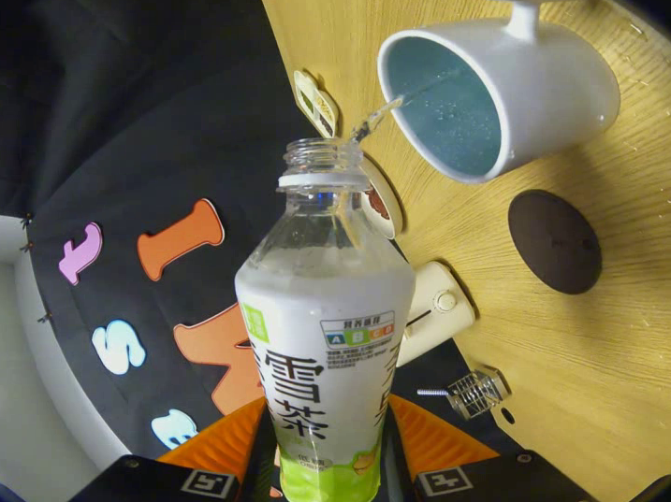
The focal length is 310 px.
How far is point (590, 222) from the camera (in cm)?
13.8
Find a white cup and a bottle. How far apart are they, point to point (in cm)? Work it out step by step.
White cup: pixel (527, 94), depth ≈ 5.7 cm
Bottle: pixel (323, 281), depth ≈ 8.2 cm
Offset in the image plane ≈ 8.2 cm
Depth offset = 8.2 − 5.7 = 2.5 cm
Distance = √(offset in the image plane² + depth offset²) = √(8.2² + 2.5²) = 8.6 cm
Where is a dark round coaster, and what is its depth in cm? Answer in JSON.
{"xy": [551, 232], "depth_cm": 18.2}
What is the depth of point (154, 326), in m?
0.765
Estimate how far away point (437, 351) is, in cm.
69.9
